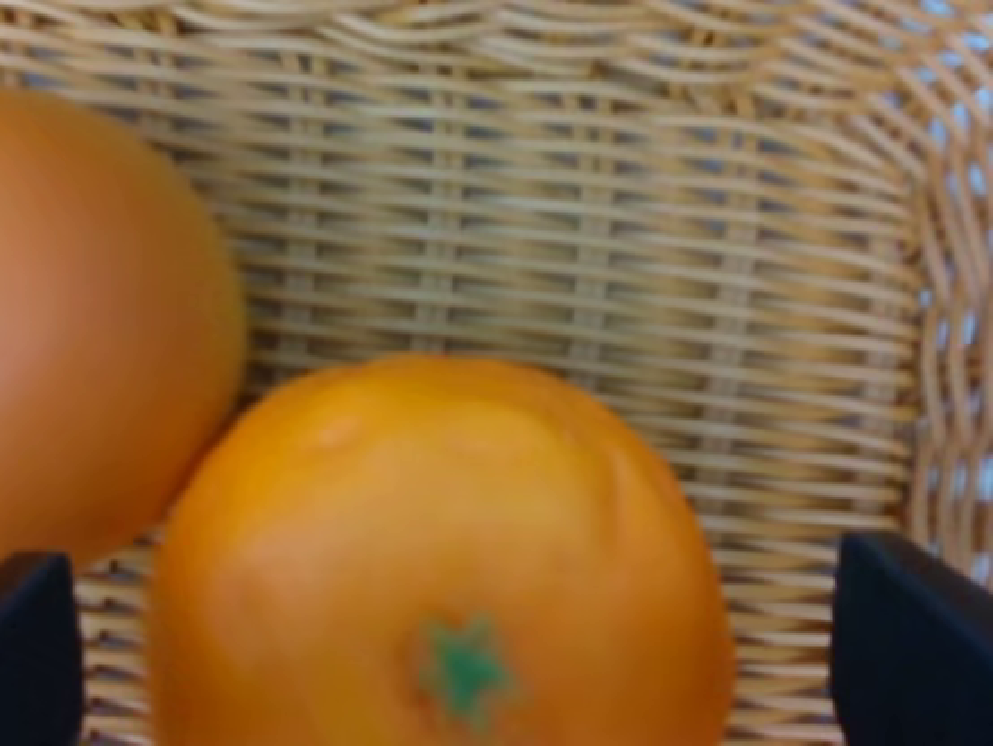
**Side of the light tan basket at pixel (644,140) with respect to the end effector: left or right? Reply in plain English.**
Right, no doubt.

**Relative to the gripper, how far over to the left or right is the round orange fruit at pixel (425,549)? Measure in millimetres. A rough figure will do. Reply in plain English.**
4 mm left to line up with the round orange fruit at pixel (425,549).

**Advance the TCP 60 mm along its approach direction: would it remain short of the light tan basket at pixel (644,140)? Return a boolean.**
True

